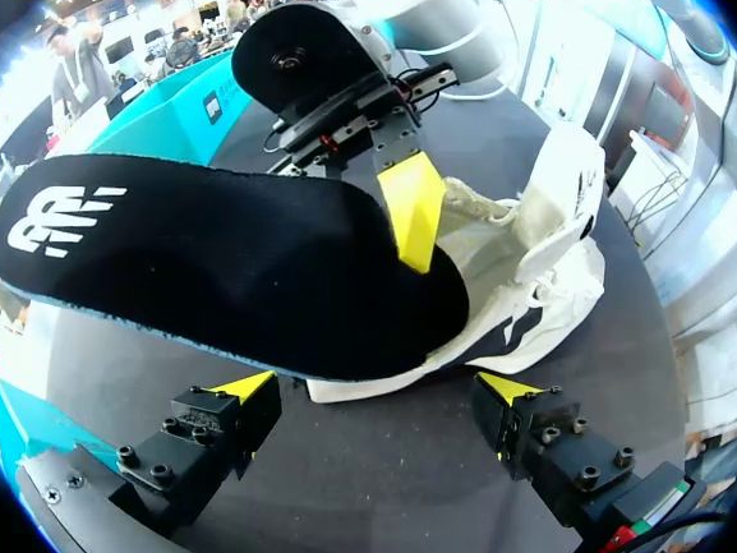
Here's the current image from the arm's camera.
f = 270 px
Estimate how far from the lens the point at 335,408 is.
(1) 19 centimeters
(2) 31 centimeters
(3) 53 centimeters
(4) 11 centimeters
1
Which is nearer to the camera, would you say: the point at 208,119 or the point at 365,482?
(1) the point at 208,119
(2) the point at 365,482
2
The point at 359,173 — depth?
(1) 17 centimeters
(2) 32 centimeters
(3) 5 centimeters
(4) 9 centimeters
2
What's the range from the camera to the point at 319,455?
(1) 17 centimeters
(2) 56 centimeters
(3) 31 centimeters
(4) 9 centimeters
1
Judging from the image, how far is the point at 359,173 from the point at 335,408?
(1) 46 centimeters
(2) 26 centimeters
2
